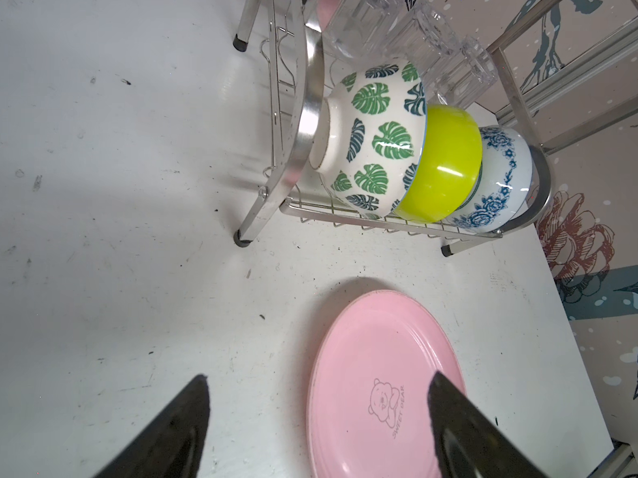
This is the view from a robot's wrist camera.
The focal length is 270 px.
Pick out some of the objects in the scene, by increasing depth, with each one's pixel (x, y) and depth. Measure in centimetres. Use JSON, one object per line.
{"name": "white leaf-patterned bowl", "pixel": [366, 151], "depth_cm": 19.2}
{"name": "yellow-green bowl", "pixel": [449, 165], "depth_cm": 23.2}
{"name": "pink plate", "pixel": [374, 368], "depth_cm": 27.2}
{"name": "blue and white bowl", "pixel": [502, 185], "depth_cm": 27.3}

